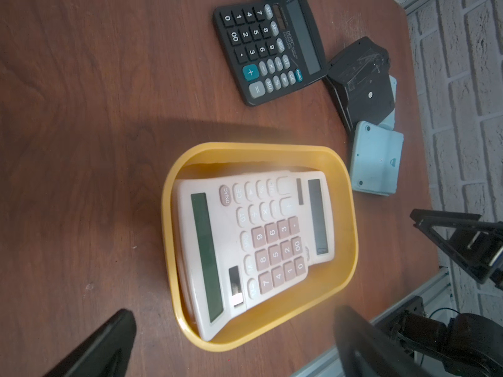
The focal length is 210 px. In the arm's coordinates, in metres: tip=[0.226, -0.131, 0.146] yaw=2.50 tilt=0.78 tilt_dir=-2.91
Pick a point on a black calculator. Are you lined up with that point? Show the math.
Black calculator: at (271, 42)
Spot straight below the gripper: (179, 273)
Offset right in the picture: about 0.128 m
Offset up in the picture: about 0.259 m
Picture right, in the arm's axes = (cos(yaw), sin(yaw)) = (cos(2.50), sin(2.50)) = (-0.801, 0.598)
Picture up, in the arm's axes = (-sin(yaw), cos(yaw)) = (-0.598, -0.801)
Move = offset right * picture right + offset up * picture up = 0.128 * (-0.801, 0.598) + 0.259 * (-0.598, -0.801) = (-0.257, -0.131) m
Target = tip + move = (0.226, -0.131) + (-0.257, -0.131) = (-0.031, -0.262) m
Length of the move = sqrt((-0.257)^2 + (-0.131)^2) = 0.288 m
Lined up (within 0.02 m)? 0.288 >= 0.02, so no
